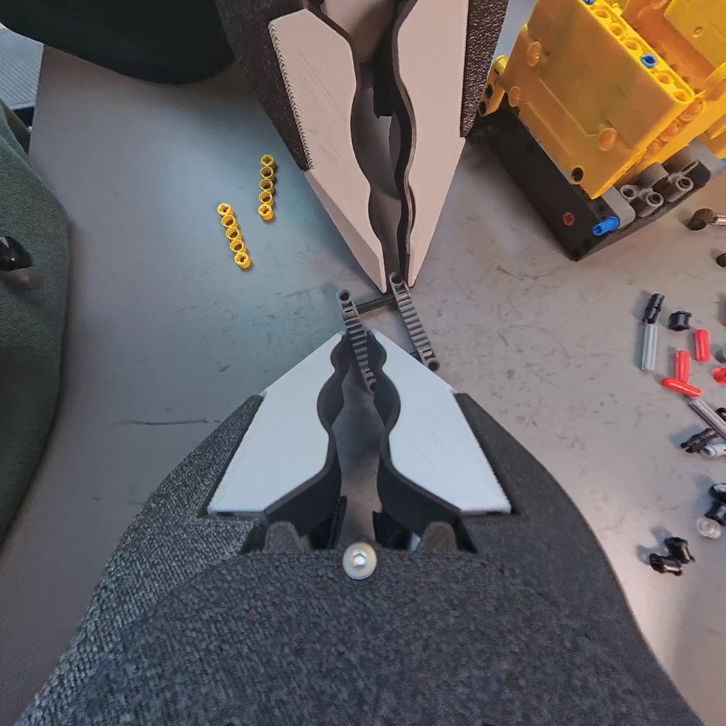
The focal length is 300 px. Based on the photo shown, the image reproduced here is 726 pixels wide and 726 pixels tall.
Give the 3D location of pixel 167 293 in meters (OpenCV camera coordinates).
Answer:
(-0.105, -0.037, 0.163)

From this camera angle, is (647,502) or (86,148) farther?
(86,148)

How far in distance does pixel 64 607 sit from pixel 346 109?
0.773 feet

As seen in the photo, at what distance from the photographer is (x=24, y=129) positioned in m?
0.193

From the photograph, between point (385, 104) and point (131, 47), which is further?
point (131, 47)

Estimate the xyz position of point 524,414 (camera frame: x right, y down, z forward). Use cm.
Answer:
(7.9, 2.5, 14.9)

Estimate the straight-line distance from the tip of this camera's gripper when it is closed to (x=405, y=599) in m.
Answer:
0.117

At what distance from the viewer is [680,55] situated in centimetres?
13.4

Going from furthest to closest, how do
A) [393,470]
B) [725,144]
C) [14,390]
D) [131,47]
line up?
[131,47]
[725,144]
[14,390]
[393,470]

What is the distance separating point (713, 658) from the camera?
5.01 inches

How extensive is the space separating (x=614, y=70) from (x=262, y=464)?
0.170 metres

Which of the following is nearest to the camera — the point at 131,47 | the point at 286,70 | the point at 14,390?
the point at 286,70

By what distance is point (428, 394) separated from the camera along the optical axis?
0.311 ft

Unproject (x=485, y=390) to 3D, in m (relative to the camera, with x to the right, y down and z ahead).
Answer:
(0.061, 0.014, 0.151)

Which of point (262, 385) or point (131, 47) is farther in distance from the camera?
point (131, 47)

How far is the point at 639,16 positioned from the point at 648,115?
0.287ft

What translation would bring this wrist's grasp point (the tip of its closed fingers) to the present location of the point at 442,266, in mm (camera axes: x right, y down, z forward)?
(43, -38, 12)

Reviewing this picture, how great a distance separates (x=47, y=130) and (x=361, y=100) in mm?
190

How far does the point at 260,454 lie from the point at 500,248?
160mm

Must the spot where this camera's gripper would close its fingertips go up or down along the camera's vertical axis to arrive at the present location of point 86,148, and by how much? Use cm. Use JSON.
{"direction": "up", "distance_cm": 11.3}

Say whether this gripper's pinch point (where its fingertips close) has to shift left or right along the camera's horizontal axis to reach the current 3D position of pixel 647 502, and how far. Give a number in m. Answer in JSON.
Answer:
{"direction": "right", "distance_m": 0.131}

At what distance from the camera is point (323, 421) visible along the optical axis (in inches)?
3.33

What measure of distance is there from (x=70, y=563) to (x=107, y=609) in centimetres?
13.6

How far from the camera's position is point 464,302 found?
0.527ft

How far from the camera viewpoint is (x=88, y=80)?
191 millimetres

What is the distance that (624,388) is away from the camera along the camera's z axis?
0.150m

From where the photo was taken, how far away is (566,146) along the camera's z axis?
0.430ft
